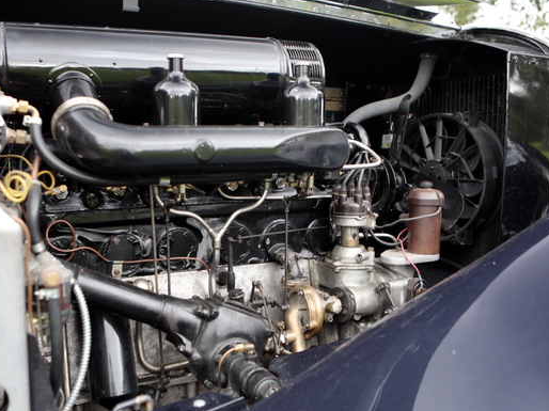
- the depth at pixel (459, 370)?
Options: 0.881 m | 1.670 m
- 0.881 m
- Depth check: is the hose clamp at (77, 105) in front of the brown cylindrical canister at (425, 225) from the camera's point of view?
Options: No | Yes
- Yes
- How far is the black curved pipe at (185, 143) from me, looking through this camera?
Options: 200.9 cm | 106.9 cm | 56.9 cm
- 106.9 cm
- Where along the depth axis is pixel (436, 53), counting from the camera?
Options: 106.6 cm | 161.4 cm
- 161.4 cm
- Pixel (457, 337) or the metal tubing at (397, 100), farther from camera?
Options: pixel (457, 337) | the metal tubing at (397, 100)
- the metal tubing at (397, 100)
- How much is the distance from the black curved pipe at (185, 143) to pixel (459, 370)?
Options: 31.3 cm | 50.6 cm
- 50.6 cm
